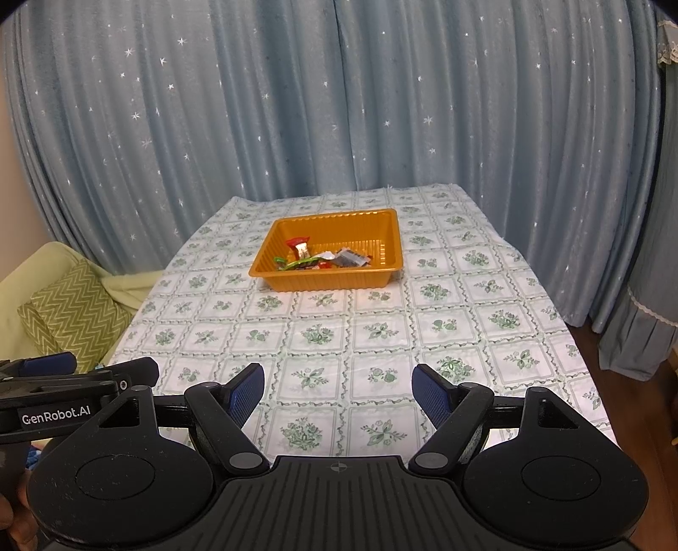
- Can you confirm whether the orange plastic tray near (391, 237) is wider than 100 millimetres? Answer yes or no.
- yes
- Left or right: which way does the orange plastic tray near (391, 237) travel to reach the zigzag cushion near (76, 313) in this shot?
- left
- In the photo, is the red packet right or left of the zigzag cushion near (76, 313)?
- right
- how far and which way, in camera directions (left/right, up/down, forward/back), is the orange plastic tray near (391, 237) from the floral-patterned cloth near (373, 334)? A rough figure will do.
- right by 49 millimetres; up by 174 millimetres; forward by 116 millimetres
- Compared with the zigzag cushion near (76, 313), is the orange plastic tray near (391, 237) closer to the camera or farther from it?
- closer
